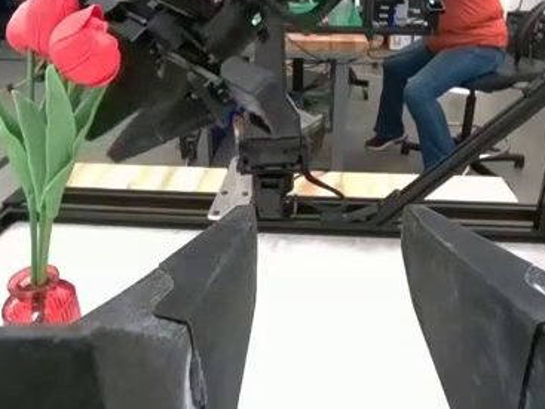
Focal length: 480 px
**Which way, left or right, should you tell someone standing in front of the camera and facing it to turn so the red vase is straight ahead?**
right

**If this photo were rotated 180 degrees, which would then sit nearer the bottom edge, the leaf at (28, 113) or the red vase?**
the leaf

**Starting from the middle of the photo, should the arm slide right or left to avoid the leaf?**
right

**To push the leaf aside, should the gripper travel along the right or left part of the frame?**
left

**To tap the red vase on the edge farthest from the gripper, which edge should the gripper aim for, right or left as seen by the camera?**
left

